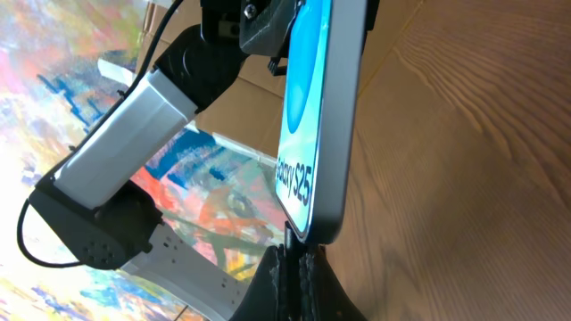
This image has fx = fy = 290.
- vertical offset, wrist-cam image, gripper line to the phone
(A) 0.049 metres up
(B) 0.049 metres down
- A
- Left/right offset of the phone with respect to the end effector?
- 0.010 metres right
